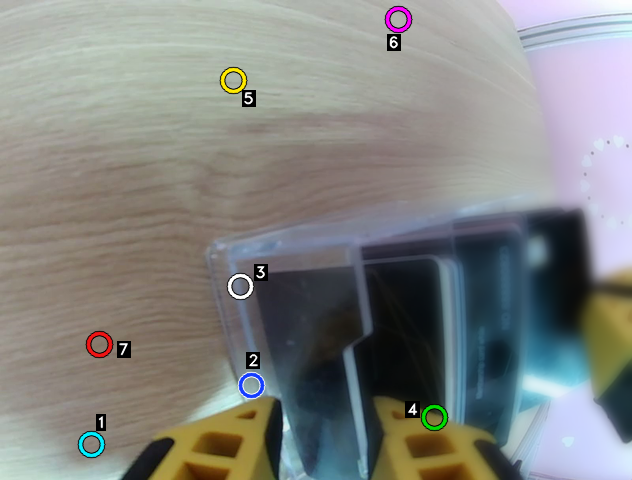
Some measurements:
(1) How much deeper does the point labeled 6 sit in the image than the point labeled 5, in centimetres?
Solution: The gap is 6.0cm.
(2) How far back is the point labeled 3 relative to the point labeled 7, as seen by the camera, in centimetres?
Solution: 2.6cm farther.
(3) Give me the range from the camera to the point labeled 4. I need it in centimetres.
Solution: 7.4cm.
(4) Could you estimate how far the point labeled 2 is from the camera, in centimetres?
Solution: Somewhere near 10.4cm.
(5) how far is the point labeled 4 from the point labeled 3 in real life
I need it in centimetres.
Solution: That's roughly 6.9cm.
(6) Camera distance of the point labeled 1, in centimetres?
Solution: About 6.8cm from the camera.
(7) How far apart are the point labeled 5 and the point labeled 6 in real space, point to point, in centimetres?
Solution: 12.7cm or so.
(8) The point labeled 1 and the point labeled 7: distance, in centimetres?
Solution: Estimated: 3.6cm.
